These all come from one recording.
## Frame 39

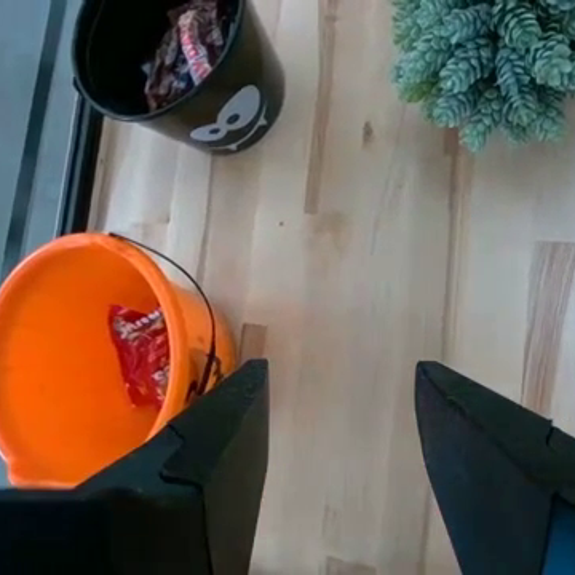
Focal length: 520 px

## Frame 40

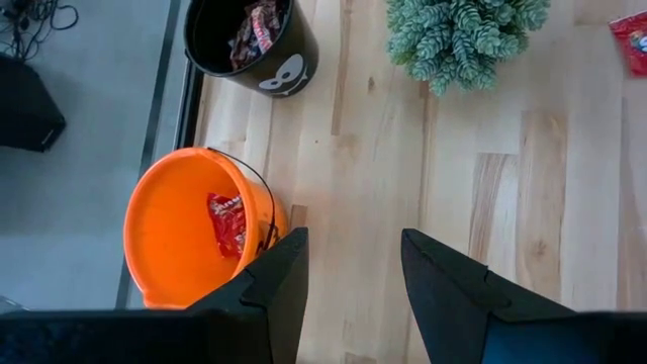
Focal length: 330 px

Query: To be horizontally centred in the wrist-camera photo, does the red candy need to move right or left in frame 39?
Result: Right.
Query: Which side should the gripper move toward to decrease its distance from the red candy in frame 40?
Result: Left.
